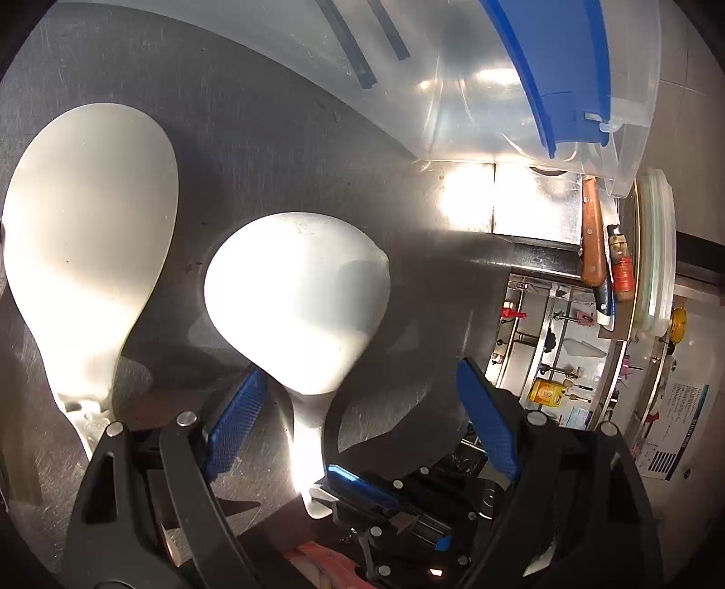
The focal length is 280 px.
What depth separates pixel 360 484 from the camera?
164 mm

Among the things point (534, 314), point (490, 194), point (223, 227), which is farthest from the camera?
point (534, 314)

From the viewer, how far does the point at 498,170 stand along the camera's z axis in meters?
0.309

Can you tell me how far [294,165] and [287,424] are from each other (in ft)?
0.431

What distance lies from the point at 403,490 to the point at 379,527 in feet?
0.117

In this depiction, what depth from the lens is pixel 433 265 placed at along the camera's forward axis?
0.708ft

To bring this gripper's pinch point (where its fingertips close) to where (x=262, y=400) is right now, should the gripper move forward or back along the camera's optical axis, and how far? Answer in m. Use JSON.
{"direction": "back", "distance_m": 0.024}

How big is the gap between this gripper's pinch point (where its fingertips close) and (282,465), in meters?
0.087

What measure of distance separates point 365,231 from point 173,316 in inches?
4.21

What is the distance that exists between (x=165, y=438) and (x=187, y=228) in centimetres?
7.1

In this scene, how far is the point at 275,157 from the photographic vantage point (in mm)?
102

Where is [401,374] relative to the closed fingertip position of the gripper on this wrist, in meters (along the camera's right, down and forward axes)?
(0.032, 0.034, 0.091)

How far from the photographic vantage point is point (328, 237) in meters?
0.094

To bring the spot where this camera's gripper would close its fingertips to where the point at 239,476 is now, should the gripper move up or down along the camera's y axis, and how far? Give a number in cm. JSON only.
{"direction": "down", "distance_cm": 6.8}

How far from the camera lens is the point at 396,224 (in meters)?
0.170

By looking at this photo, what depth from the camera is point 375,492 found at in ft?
0.525

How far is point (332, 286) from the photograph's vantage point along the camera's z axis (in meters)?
0.096

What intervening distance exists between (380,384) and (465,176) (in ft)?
0.664

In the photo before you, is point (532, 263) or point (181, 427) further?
point (532, 263)

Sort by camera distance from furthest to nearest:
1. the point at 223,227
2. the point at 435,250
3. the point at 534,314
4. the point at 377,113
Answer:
the point at 534,314
the point at 435,250
the point at 377,113
the point at 223,227

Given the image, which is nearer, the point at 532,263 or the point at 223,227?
the point at 223,227

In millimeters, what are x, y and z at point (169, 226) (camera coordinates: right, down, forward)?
(-63, -21, 73)

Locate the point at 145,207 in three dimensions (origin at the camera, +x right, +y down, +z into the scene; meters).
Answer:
(-0.068, -0.026, 0.065)

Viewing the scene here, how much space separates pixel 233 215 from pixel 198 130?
0.037 m

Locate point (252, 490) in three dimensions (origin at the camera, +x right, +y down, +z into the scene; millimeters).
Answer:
(-65, 118, 124)

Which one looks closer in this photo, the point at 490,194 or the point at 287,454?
the point at 287,454

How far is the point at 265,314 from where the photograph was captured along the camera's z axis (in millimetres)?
95
